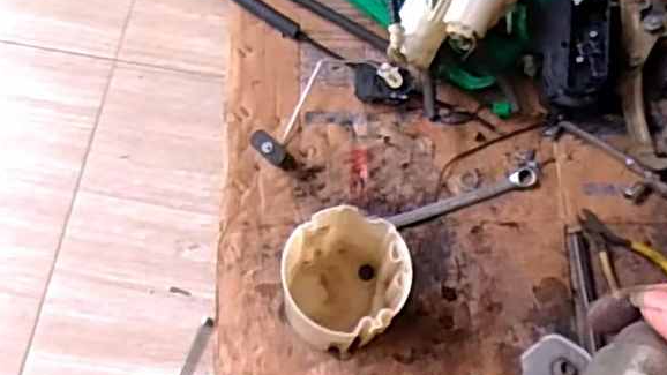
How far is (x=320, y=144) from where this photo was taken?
0.74 m

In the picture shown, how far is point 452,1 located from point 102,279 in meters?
0.41

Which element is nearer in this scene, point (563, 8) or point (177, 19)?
point (563, 8)

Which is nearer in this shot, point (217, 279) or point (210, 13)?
point (217, 279)

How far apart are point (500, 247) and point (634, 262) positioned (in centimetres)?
12.5

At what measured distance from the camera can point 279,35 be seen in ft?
2.53

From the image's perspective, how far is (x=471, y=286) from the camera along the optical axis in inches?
27.59

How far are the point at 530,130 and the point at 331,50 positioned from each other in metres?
0.22

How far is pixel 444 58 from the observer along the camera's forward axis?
0.75 meters

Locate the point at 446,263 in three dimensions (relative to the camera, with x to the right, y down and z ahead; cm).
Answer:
(10.6, 7.2, 70.9)

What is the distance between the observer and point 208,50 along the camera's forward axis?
2.559 feet

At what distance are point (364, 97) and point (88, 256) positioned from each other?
30.6 centimetres

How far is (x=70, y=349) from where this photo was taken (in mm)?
684

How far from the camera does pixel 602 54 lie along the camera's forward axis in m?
0.70

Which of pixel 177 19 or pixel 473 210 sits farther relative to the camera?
pixel 177 19

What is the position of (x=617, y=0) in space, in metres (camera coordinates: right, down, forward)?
(0.298, -0.196, 0.769)

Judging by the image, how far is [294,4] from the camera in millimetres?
778

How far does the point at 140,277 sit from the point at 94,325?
2.29 inches

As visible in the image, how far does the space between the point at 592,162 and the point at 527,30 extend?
0.488 feet

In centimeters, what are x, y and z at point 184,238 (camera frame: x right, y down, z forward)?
(-14.4, 4.8, 72.2)

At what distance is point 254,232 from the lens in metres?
0.71
